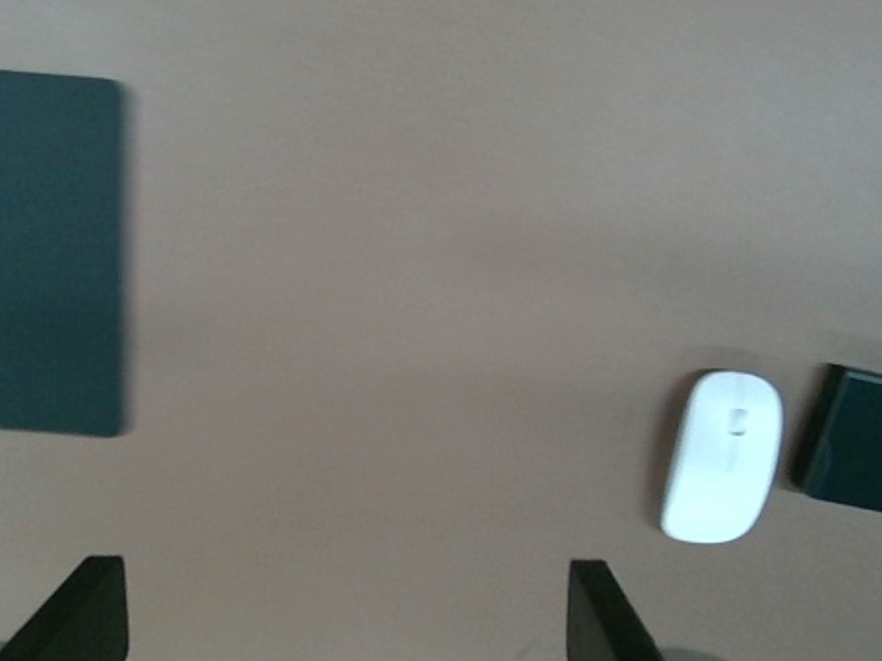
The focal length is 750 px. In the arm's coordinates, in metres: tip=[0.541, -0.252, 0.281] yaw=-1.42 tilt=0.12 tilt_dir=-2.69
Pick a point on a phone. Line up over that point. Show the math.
Phone: pixel (875, 440)
Where the gripper would land: (359, 327)
Error right in the image ~ 0.314 m
Error up in the image ~ -0.076 m
Image right, in the arm's axes = (cos(yaw), sin(yaw)) = (cos(-1.42), sin(-1.42)) = (0.150, -0.989)
Image up, in the arm's axes = (-sin(yaw), cos(yaw)) = (0.989, 0.150)
Move = error right * image right + error up * image up = 0.314 * (0.150, -0.989) + (-0.076) * (0.989, 0.150) = (-0.028, -0.322) m
New position = tip + move = (0.541, -0.252) + (-0.028, -0.322) = (0.513, -0.574) m
Length of the move = sqrt((-0.028)**2 + (-0.322)**2) = 0.323 m
Lined up before the move (within 0.02 m)? 0.323 >= 0.02, so no
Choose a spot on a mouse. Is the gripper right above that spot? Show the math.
Mouse: pixel (724, 458)
Where the gripper would land: (359, 327)
Error right in the image ~ 0.215 m
Error up in the image ~ -0.081 m
Image right, in the arm's axes = (cos(yaw), sin(yaw)) = (cos(-1.42), sin(-1.42)) = (0.150, -0.989)
Image up, in the arm's axes = (-sin(yaw), cos(yaw)) = (0.989, 0.150)
Move = error right * image right + error up * image up = 0.215 * (0.150, -0.989) + (-0.081) * (0.989, 0.150) = (-0.048, -0.225) m
New position = tip + move = (0.541, -0.252) + (-0.048, -0.225) = (0.493, -0.477) m
Length of the move = sqrt((-0.048)**2 + (-0.225)**2) = 0.230 m
Lined up (within 0.02 m)? 0.230 >= 0.02, so no
